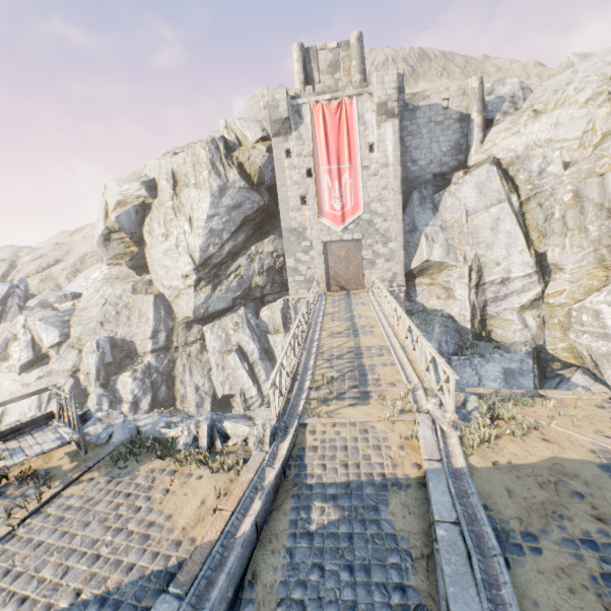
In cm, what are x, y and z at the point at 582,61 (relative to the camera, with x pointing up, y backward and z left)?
(1856, -2517, -2101)

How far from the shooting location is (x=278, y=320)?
27.1 m

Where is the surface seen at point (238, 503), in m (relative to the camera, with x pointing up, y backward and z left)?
(-3.63, -5.89, 1.24)

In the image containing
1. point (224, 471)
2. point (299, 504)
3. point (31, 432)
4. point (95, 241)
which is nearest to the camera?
point (299, 504)

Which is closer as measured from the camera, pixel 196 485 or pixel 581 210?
pixel 196 485

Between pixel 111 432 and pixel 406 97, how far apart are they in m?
28.5

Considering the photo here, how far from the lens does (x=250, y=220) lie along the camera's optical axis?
87.6 feet

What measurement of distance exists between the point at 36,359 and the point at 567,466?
112 ft

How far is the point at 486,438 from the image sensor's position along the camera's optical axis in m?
7.11

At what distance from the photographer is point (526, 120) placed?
22.7 meters

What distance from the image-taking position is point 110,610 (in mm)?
4429

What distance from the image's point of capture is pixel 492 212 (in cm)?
2273

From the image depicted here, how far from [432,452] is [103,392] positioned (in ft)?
82.0

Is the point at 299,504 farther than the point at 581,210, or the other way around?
the point at 581,210

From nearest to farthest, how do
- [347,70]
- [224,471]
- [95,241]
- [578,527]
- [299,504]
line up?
[578,527]
[299,504]
[224,471]
[347,70]
[95,241]

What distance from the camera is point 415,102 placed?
988 inches

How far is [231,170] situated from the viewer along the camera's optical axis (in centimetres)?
2571

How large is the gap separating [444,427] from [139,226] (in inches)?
1190

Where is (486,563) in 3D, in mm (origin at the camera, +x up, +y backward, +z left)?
(-3630, -4581, -2542)

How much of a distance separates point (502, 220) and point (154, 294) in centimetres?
2769

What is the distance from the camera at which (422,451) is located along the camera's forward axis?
6779 millimetres

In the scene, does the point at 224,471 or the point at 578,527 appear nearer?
the point at 578,527

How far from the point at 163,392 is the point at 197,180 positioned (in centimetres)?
1699
